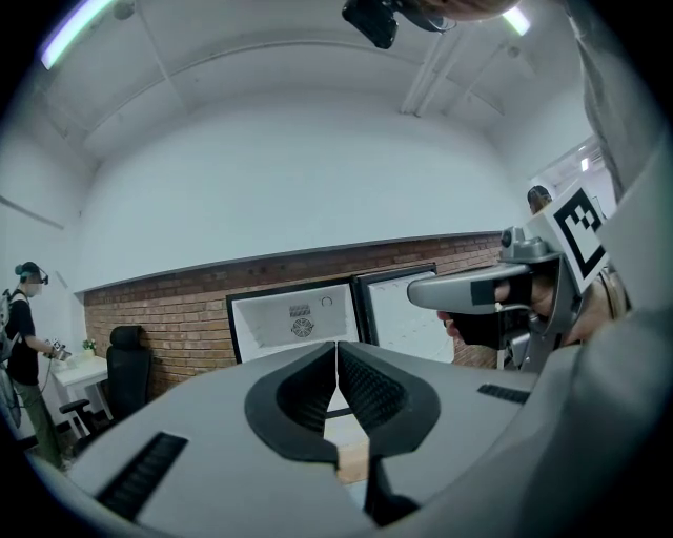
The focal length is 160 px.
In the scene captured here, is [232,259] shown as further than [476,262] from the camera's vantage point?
No

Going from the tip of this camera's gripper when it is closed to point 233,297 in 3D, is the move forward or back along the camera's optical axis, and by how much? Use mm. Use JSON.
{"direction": "forward", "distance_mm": 327}

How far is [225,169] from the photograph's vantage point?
2.548 feet

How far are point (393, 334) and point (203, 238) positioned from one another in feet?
3.276

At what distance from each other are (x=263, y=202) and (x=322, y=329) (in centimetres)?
71.3

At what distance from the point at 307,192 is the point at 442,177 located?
1.082 m

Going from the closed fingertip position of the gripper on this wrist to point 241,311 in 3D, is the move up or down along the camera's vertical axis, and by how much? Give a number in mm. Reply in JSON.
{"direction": "down", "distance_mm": 93}

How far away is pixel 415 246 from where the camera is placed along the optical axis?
1.041 metres

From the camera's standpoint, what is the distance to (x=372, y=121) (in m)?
1.027

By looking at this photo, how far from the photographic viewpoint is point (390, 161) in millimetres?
968

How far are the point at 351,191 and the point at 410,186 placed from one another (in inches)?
17.28

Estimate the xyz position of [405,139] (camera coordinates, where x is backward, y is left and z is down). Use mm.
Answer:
(-1047, -578, -1056)

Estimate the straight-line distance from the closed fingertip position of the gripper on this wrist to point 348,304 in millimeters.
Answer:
392

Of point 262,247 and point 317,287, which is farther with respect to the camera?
point 262,247

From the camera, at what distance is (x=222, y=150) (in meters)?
0.792

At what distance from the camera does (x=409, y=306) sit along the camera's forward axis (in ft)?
1.678

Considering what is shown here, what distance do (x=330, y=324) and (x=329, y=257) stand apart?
40.5 cm

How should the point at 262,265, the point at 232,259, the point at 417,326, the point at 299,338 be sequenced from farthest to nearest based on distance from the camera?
1. the point at 262,265
2. the point at 232,259
3. the point at 299,338
4. the point at 417,326

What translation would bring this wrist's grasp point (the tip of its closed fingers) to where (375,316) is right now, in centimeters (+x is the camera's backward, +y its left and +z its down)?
(-33.8, -11.1, 9.6)

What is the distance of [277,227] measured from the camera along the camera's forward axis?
77.3 centimetres

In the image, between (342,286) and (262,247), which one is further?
(262,247)

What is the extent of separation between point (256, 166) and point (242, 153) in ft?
0.557

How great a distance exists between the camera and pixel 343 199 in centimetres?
85.5

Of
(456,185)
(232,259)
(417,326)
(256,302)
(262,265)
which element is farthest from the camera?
(456,185)

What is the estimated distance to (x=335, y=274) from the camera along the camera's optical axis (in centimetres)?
92.1

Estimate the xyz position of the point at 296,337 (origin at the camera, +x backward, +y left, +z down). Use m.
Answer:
(-0.628, 0.167, 0.303)

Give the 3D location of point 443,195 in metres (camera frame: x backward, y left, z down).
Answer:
(-1.004, -0.808, -0.530)
